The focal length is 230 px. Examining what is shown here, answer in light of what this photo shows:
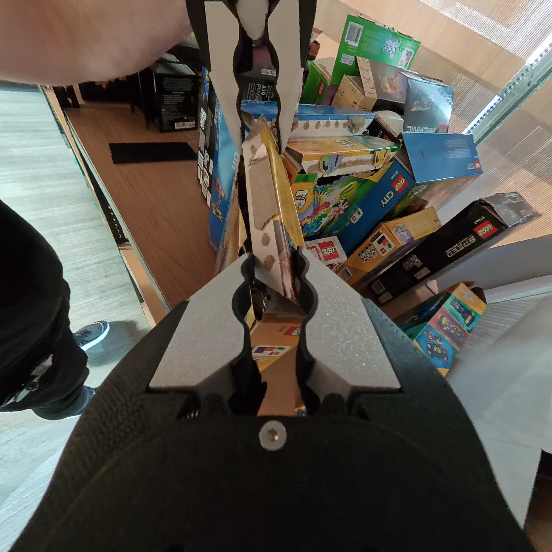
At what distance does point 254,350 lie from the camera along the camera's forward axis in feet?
0.591

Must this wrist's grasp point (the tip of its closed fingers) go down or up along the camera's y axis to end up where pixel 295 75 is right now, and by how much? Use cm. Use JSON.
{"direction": "up", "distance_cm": 15.2}

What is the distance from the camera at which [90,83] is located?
1.866 ft

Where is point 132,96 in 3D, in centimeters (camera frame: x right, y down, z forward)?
(-39.1, -49.0, 63.1)

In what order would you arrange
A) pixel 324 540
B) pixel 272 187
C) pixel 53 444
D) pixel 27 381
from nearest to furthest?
pixel 324 540, pixel 272 187, pixel 27 381, pixel 53 444

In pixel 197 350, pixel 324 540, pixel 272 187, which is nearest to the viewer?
pixel 324 540

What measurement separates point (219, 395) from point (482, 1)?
752 millimetres

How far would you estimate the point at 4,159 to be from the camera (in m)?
1.777

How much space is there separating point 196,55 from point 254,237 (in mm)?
788

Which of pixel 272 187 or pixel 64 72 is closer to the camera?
pixel 272 187

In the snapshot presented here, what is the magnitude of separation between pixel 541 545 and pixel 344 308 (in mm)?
247

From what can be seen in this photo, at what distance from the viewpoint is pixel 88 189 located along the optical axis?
1857 mm

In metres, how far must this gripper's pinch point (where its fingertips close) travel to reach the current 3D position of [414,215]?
0.347

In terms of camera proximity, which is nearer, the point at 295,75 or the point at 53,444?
the point at 295,75

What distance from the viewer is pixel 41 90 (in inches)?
89.57

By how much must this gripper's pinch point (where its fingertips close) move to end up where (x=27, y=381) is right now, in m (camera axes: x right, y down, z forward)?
(-0.499, 0.225, 0.311)

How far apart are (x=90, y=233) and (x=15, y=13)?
5.911ft

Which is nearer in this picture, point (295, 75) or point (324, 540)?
point (324, 540)

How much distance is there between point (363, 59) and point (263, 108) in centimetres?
27.9

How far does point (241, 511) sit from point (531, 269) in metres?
0.665

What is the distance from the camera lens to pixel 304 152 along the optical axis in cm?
23.5

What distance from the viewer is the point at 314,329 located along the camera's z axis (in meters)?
0.080

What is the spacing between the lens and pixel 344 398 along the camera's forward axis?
63mm

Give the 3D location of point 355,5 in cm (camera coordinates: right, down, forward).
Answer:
(19.1, -64.8, 55.4)

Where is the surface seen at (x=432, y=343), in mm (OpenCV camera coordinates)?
(178, 77, 264)

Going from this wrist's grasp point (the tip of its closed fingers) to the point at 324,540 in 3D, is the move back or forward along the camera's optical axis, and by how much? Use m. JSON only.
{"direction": "back", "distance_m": 0.115}

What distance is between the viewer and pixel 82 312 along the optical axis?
138.8 cm
